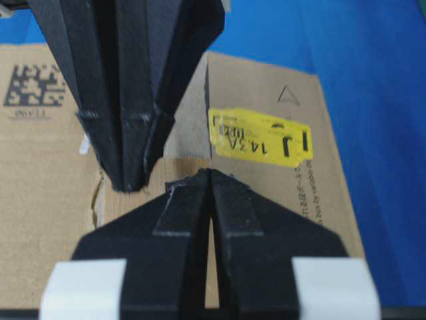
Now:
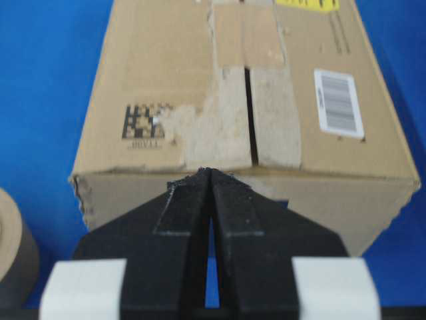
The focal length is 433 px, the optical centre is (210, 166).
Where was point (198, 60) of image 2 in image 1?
hidden
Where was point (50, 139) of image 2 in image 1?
out of view
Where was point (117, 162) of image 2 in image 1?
out of view
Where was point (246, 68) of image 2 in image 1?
out of view
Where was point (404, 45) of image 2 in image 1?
[387, 143]
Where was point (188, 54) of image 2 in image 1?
hidden
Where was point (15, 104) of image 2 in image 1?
out of view
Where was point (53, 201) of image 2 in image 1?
out of view
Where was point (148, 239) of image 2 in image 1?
on the gripper
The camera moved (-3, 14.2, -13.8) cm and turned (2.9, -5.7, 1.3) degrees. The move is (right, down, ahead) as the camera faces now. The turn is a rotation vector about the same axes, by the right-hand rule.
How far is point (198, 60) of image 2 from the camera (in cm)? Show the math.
Same point in image 1: hidden, so can't triangulate
Depth by eye: about 31.0 cm
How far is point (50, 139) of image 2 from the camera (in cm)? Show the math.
Same point in image 1: out of view, so can't triangulate
Depth by eye: about 39.8 cm
